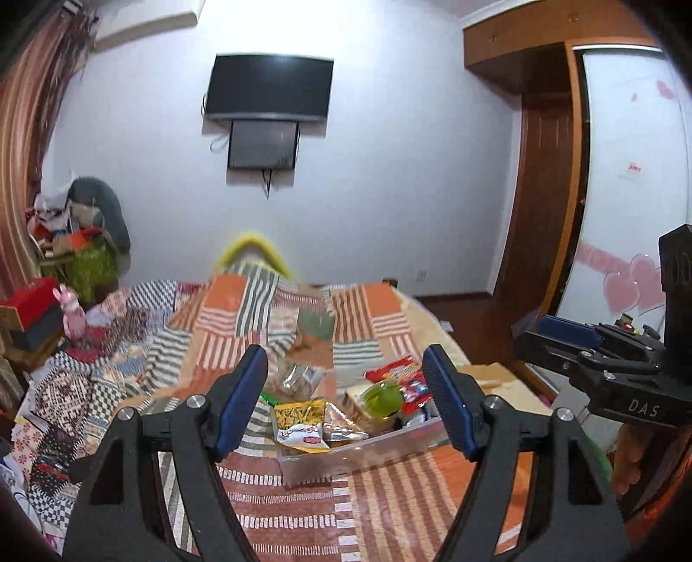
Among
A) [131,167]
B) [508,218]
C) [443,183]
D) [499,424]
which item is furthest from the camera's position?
[508,218]

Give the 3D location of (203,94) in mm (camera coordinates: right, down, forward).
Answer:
(-863, -1117, 1131)

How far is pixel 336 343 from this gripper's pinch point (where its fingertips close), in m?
0.588

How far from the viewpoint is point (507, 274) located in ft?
6.952

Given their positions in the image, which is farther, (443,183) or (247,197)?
(443,183)

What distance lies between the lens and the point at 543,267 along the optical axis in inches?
67.60

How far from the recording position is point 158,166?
3.977 feet

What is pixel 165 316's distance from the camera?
84.0cm

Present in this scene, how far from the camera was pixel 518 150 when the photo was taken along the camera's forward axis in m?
1.840

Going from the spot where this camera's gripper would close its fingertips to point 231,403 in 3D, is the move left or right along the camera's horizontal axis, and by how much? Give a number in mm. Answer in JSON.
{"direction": "left", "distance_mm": 41}

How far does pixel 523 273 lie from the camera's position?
1.927 meters

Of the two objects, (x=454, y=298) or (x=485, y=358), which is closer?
(x=485, y=358)

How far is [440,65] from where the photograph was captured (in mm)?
1436

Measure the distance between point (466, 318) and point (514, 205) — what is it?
1118 millimetres

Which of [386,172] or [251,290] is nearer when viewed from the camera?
[251,290]

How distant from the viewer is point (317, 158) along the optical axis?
1.513 metres

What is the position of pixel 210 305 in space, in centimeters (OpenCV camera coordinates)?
(-40.4, 7.7, 71.3)

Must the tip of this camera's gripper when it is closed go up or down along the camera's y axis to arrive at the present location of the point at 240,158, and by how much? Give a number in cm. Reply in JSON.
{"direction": "up", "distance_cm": 72.6}

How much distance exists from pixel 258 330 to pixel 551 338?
644mm

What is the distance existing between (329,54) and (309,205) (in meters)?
1.054

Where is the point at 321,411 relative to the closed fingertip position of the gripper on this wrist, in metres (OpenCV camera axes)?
(-0.030, 0.126, 0.166)

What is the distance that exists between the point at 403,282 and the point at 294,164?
47.16 inches

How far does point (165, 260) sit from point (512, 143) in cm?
296.1

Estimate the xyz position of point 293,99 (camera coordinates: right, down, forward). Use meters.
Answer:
(-0.314, -1.048, 1.262)

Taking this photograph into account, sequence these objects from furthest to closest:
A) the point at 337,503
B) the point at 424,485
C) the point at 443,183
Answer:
the point at 443,183
the point at 424,485
the point at 337,503

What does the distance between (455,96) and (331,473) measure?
227.8 centimetres

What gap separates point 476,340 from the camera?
1.703m
